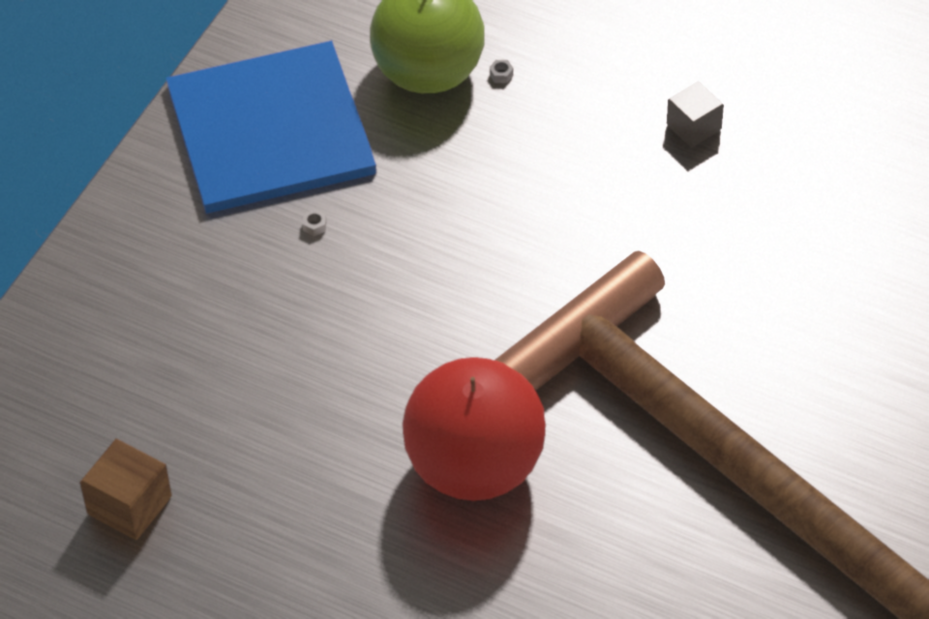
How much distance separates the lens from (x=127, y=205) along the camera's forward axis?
1.591 metres

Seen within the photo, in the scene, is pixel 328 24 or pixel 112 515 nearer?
pixel 112 515

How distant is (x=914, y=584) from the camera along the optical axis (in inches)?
55.11

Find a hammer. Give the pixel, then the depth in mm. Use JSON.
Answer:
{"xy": [708, 427], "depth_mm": 1461}

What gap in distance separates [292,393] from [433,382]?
0.355ft

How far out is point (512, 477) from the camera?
1.430 m

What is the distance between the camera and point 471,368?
4.706 feet

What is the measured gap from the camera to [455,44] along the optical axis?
159.5 cm

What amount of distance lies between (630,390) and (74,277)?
0.323 metres

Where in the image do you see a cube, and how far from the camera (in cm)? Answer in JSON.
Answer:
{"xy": [126, 488], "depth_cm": 143.5}

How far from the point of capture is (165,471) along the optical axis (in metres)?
1.448

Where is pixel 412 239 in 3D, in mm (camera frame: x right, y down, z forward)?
(-29, -40, 1572)

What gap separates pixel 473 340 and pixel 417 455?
0.382ft

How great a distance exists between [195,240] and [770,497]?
14.41 inches

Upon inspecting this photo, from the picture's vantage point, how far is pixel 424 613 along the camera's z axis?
1.424 metres

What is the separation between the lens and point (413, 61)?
1.596 meters

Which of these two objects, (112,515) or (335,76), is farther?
(335,76)

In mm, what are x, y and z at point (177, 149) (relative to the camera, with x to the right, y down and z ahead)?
(-167, -93, 1615)

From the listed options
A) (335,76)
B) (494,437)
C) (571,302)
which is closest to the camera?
(494,437)
